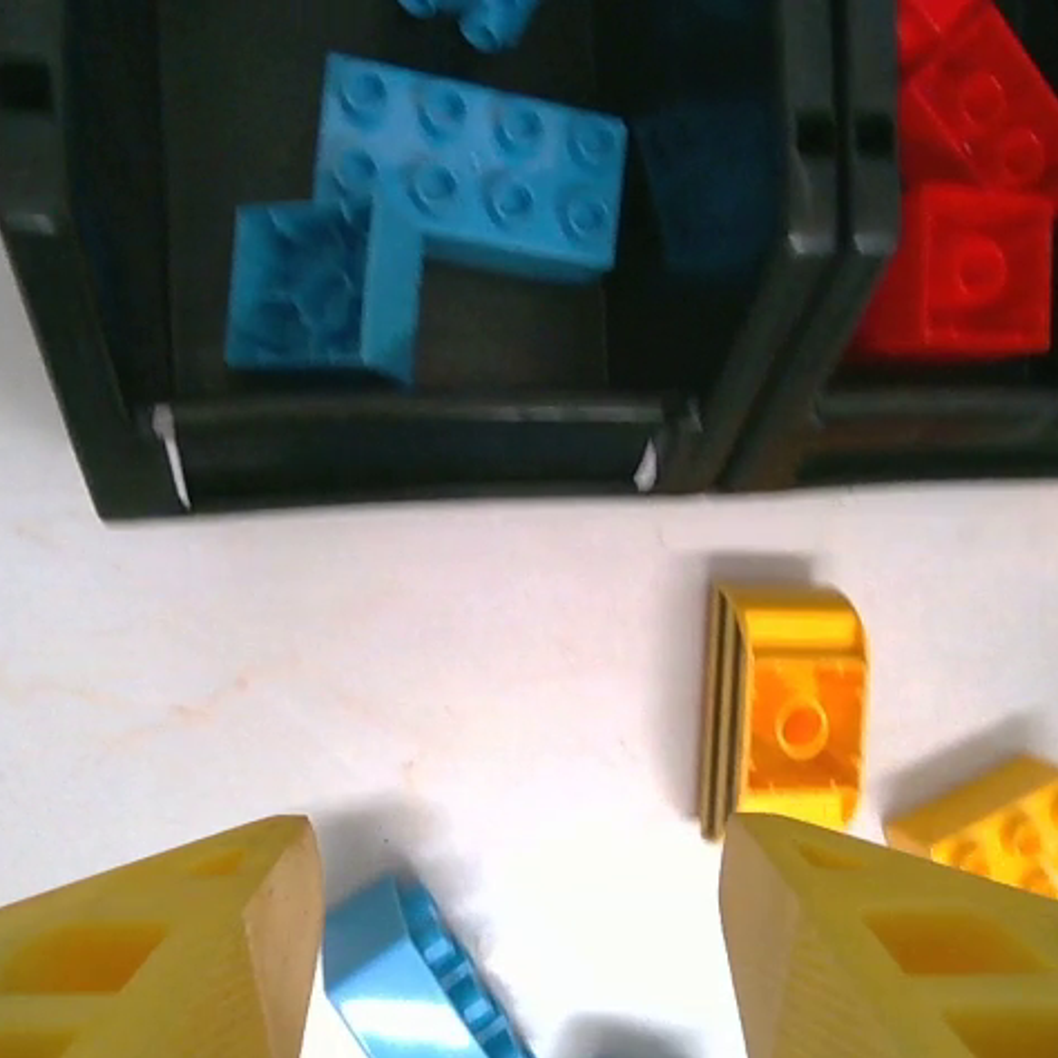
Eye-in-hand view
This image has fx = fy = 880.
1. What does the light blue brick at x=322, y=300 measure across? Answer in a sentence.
The real width of the light blue brick at x=322, y=300 is roughly 0.037 metres.
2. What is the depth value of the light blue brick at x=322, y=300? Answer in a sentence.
As far as I can tell, the light blue brick at x=322, y=300 is 0.171 metres from the camera.
